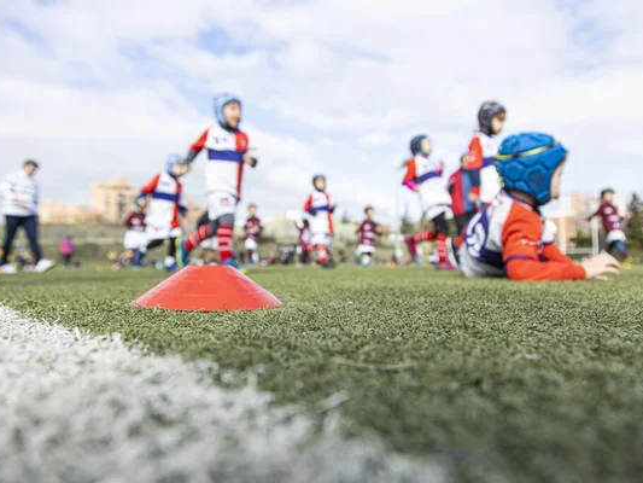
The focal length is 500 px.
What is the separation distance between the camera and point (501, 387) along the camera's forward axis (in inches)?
33.2

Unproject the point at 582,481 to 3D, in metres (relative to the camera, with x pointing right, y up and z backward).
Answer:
(0.28, -0.26, -0.54)

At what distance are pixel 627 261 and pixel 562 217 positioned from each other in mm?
22974

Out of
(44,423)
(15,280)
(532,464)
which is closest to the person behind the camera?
(532,464)

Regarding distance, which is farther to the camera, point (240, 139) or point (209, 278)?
point (240, 139)

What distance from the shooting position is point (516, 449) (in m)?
0.61

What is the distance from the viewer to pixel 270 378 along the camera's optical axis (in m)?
0.90

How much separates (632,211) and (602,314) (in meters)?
30.8

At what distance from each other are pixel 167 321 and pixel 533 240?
290 cm

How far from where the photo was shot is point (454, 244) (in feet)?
19.5

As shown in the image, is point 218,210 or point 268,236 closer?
point 218,210

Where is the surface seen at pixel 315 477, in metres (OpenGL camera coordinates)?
(-0.01, -0.26, -0.56)

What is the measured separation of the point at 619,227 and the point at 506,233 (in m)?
7.60

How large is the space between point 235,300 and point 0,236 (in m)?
20.1

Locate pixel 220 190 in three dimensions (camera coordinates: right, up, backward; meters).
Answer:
(-1.09, 0.55, -5.39)

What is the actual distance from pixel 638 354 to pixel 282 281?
3.45 meters

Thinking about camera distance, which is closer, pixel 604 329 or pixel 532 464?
pixel 532 464

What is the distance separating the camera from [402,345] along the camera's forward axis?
1.22 m

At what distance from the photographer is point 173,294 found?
6.97 ft

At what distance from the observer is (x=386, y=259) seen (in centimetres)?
1989

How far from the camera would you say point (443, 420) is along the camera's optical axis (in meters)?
0.69

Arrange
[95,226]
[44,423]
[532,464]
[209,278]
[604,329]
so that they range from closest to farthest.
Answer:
[532,464], [44,423], [604,329], [209,278], [95,226]

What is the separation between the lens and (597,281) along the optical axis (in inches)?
152
